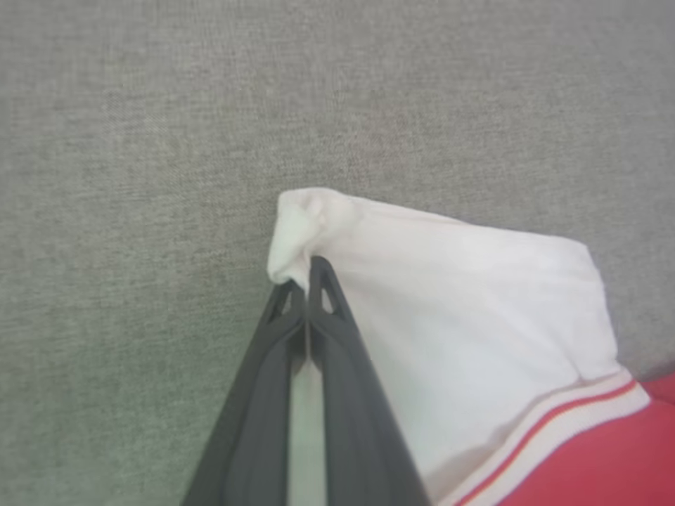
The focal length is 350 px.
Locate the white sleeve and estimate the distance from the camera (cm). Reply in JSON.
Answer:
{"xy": [458, 294], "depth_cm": 12.7}

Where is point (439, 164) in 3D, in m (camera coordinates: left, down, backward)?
(-0.040, -0.035, -0.134)

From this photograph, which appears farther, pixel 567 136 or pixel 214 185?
pixel 567 136

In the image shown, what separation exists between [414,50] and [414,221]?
0.073 meters

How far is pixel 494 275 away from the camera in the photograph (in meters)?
0.130

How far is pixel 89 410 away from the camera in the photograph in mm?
105

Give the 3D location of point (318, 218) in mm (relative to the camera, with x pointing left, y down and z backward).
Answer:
(7, -13, -121)

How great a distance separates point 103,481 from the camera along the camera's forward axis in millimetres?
105

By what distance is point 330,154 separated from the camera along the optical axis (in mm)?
127

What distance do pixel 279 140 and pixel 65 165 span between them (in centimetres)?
7.4

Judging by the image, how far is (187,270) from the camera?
0.374 ft

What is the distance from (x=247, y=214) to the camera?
11.9 centimetres

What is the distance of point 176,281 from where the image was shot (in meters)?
0.113

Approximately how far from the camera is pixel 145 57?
12.0cm

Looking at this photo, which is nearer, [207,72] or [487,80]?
[207,72]

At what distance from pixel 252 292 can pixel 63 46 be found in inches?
4.47

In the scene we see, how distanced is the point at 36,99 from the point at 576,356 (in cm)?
22.1

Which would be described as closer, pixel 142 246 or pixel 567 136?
pixel 142 246
